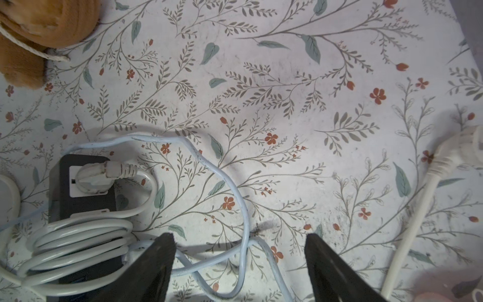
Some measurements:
If the hand sits mid-frame, which side of it, right or left, has more room to spare because of the grey plug seen at 102,174? Answer: Right
If I push the grey plug seen at 102,174 from its right side, will it move away from the centre or toward the centre of the photo? Answer: Away from the centre
Counting everything to the gripper's right as seen by the camera, is the strip seen at 66,206 one of the things counted? Answer: No
With a left-right mirroring error, which side of the gripper would the strip seen at 66,206 show up on in the camera image, right or left? Answer: Right
